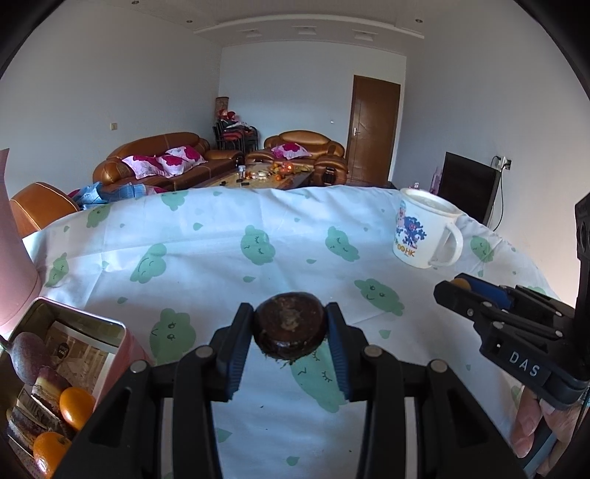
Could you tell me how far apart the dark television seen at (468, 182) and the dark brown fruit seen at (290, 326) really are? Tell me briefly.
It's about 67.9 inches.
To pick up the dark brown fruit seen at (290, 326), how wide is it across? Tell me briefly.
My estimate is 1.5 inches.
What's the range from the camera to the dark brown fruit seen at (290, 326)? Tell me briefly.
That's 4.0 inches.
